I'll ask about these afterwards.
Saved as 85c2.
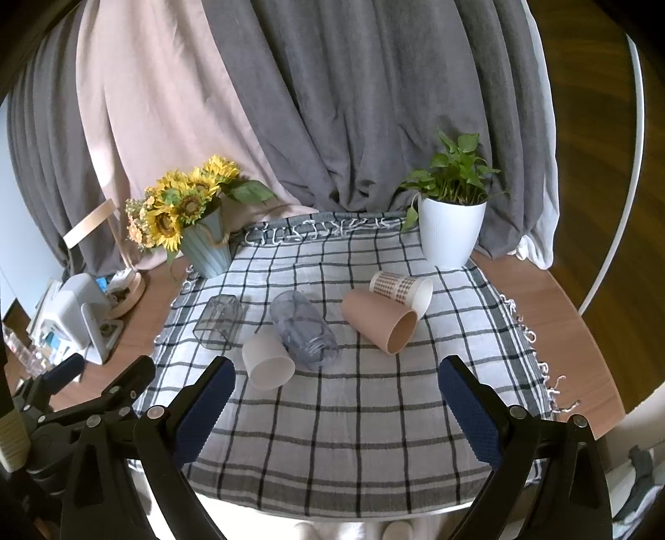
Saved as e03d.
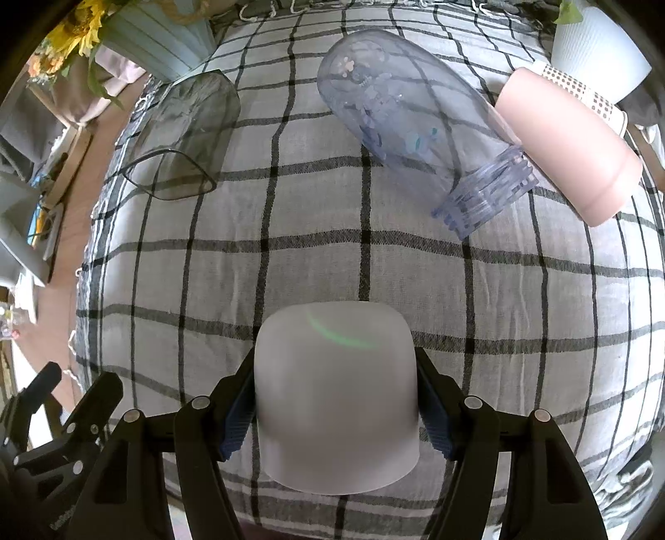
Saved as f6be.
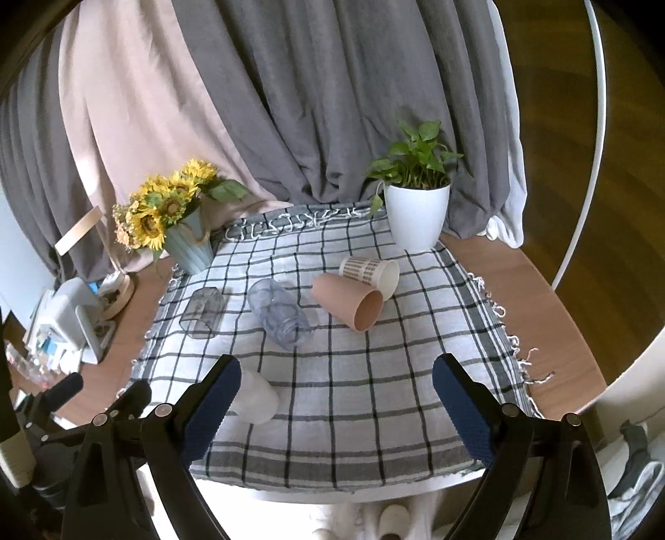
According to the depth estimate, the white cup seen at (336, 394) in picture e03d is 3.1 inches from the camera.
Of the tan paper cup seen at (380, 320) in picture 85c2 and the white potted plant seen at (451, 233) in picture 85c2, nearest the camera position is the tan paper cup.
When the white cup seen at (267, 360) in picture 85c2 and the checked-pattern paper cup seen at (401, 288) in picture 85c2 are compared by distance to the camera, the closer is the white cup.
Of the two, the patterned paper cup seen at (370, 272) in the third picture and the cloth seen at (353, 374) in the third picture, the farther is the patterned paper cup.
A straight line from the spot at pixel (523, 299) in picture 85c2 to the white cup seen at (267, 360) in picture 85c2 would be 18.8 inches long.
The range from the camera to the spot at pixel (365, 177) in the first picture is 20.9 inches.
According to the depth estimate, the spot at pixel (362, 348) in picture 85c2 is 15.3 inches from the camera.
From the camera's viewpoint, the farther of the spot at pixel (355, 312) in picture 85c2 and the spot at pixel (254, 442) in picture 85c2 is the spot at pixel (355, 312) in picture 85c2.
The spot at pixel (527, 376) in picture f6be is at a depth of 11.4 inches.
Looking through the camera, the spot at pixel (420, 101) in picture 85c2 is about 16.3 inches away.
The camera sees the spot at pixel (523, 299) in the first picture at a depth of 16.3 inches.
